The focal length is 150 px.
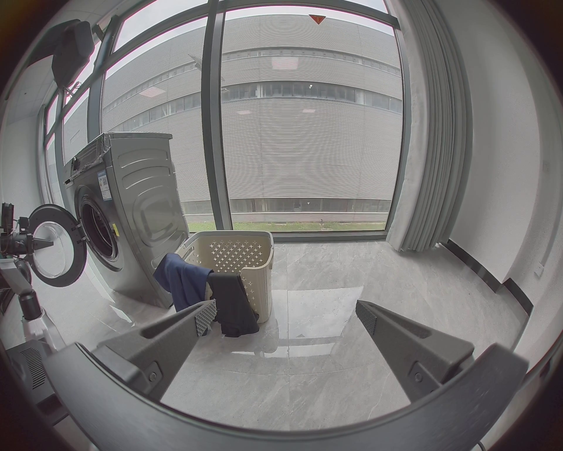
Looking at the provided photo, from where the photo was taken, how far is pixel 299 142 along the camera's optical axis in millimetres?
1003

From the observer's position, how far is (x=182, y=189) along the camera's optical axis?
3.701 feet

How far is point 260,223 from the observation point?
127.5cm

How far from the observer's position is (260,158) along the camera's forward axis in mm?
1053

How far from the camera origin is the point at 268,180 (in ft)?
3.68

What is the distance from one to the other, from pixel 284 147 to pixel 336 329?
1.13 m

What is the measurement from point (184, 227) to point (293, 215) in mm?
806

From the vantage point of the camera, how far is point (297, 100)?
873 millimetres

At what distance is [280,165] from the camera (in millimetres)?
1075

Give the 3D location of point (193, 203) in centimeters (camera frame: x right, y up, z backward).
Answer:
(-74.9, 18.2, -118.2)

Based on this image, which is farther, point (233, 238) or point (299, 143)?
point (299, 143)

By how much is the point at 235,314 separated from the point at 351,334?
49.4 cm

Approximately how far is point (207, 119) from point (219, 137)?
0.16 metres

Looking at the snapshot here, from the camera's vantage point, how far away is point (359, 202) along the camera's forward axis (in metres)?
1.20

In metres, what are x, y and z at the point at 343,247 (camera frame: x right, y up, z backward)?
(0.491, -0.183, -1.156)

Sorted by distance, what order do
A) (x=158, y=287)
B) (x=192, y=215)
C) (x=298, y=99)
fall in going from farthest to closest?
(x=192, y=215)
(x=298, y=99)
(x=158, y=287)

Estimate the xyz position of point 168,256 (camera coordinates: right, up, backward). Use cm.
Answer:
(-40.4, -11.3, -46.1)

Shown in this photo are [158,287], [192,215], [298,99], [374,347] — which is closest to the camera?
[374,347]

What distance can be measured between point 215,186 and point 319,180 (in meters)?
0.76

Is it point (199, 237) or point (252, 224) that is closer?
point (199, 237)

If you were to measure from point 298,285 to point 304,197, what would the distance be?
667 mm

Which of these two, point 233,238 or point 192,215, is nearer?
point 233,238

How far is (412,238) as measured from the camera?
0.98m
